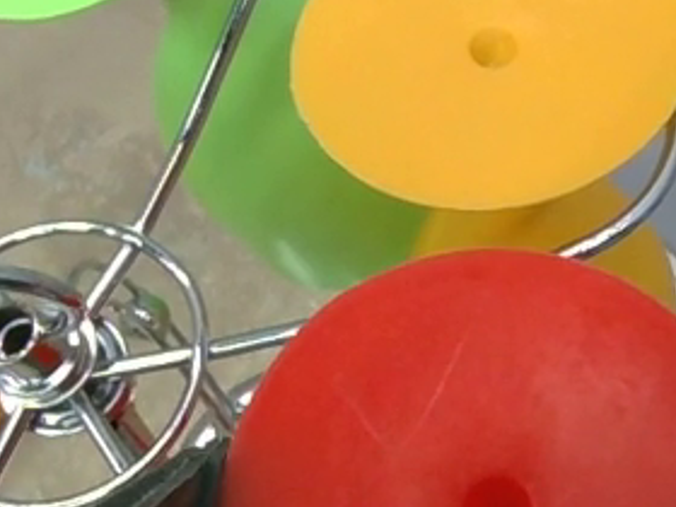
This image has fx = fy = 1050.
The surface at 360,133 or the surface at 194,257: which one is farther away from the camera?
the surface at 194,257
How far is the surface at 493,204 to the surface at 360,133?
roughly 2.8 centimeters
Is the surface at 638,49 nearer than 30 centimeters to the camera or not?
yes
